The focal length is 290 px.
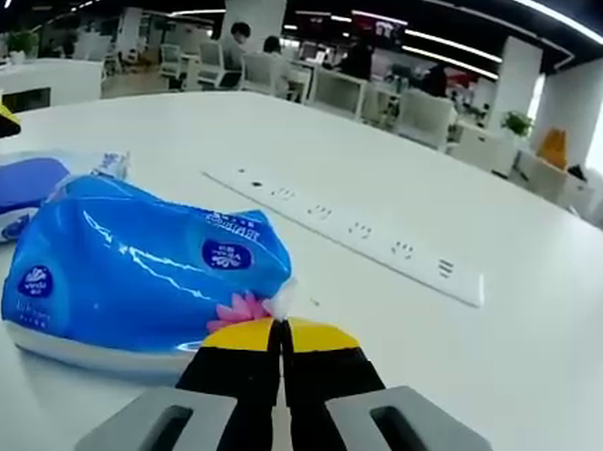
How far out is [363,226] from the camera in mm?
282

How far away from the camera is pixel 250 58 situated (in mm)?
2672

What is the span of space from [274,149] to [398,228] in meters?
0.230

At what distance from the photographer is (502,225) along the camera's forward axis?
371 mm

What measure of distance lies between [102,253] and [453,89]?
5.206 metres

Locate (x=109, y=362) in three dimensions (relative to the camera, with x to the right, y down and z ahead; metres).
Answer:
(-0.087, 0.069, 0.105)

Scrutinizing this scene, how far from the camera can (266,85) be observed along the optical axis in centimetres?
275.6

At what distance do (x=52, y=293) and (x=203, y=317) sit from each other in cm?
6.7

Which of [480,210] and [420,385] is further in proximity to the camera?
[480,210]

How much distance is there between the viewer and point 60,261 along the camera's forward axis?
3.55 inches

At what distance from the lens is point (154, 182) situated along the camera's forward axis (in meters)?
0.265

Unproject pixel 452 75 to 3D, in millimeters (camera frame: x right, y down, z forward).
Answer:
(2594, -2364, 3945)

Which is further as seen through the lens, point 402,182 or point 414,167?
point 414,167

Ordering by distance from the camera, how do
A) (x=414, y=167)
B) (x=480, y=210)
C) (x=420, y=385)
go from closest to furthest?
(x=420, y=385), (x=480, y=210), (x=414, y=167)

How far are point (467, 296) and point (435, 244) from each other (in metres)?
0.076

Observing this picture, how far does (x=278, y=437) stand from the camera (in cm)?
10.4

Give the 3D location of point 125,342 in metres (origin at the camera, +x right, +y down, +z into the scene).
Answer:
(-0.068, 0.049, 0.095)

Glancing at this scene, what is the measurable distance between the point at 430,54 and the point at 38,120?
5.172 m

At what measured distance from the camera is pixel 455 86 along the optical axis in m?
3.985

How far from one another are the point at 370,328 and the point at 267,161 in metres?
0.271

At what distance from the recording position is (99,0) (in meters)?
3.022

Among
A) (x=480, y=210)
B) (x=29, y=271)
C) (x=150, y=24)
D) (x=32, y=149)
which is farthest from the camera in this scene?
(x=150, y=24)

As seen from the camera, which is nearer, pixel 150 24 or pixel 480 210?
pixel 480 210
